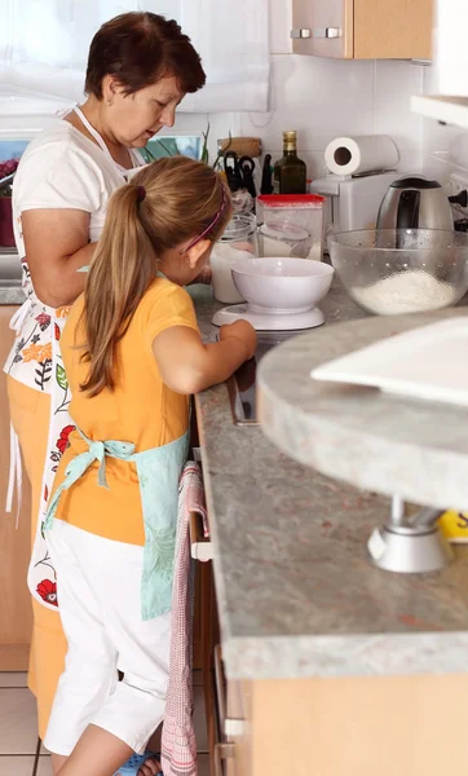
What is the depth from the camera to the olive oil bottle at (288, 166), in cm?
292.4
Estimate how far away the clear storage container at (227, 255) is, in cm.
230.3
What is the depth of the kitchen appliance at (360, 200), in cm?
285.2
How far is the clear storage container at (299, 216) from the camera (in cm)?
247.5
